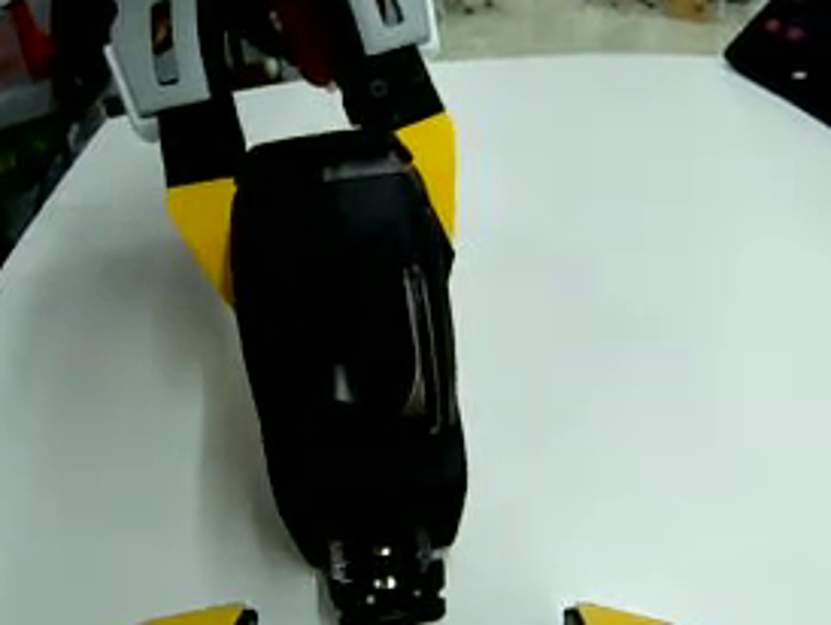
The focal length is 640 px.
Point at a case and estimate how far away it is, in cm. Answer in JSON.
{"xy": [347, 323], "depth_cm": 13.0}
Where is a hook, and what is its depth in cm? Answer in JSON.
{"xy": [386, 584], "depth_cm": 13.3}
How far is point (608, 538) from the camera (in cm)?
15.0
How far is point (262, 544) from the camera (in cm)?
15.8
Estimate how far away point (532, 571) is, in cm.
14.5
